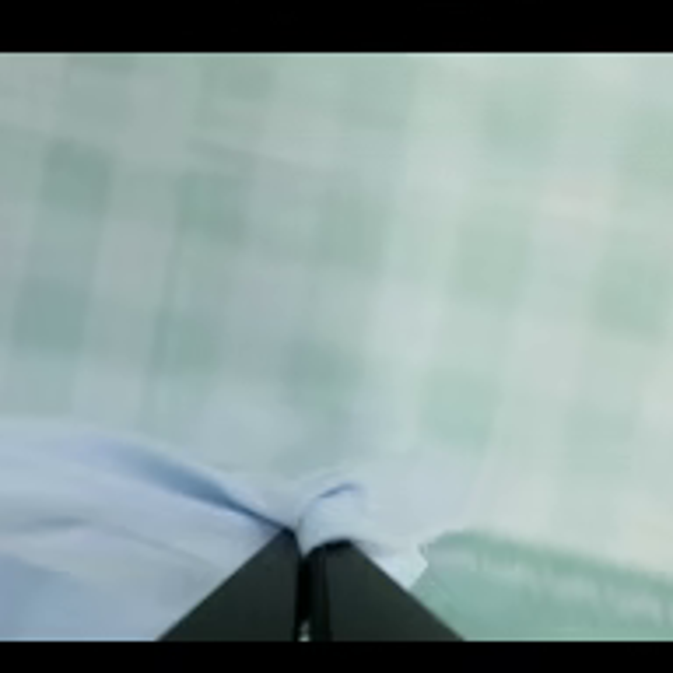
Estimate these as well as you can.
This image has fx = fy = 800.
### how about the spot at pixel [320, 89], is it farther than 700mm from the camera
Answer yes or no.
No.

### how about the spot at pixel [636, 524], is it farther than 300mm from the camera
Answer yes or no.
Yes.

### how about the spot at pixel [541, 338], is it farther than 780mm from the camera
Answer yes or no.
No.

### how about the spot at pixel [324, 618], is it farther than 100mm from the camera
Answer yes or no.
Yes.

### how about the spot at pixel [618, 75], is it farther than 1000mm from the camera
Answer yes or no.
No.

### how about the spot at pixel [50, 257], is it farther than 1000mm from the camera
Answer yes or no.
No.

